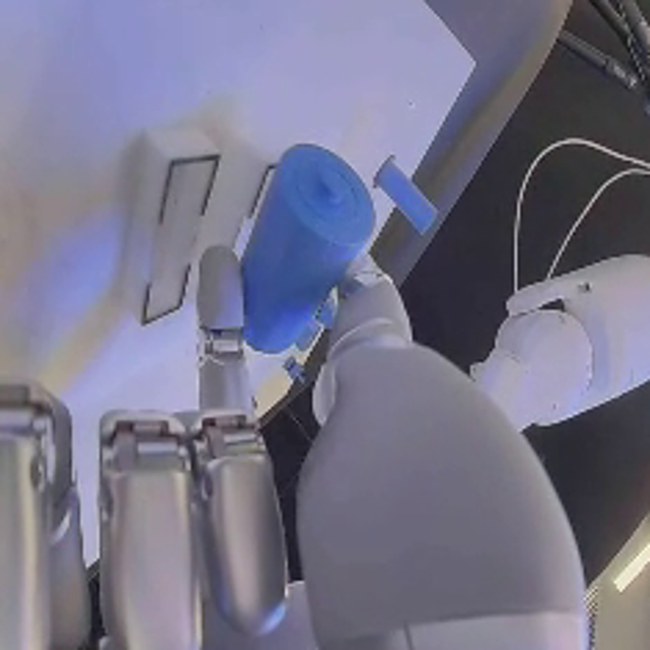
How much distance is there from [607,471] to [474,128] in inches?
33.77

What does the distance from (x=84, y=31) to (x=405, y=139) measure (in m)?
0.229

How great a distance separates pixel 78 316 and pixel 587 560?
1295 mm

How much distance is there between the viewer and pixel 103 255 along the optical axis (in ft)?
0.346

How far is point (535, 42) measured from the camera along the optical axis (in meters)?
0.410

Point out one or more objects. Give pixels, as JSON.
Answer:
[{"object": "blue cylinder", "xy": [305, 247]}]

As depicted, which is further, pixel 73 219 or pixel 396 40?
pixel 396 40

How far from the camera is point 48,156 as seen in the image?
71mm

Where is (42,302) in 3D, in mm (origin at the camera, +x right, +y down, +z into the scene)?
(-85, -7, 94)

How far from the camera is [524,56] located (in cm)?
40.5

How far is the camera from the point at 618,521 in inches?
32.52

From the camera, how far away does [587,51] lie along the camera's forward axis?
519mm

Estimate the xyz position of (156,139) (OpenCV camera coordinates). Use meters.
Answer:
(-0.046, -0.043, 0.094)

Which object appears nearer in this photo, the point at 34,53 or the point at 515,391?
the point at 34,53

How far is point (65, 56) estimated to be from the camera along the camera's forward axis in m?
0.061

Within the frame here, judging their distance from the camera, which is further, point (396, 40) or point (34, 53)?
point (396, 40)

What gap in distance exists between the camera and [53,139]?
70 millimetres

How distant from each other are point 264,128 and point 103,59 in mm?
70
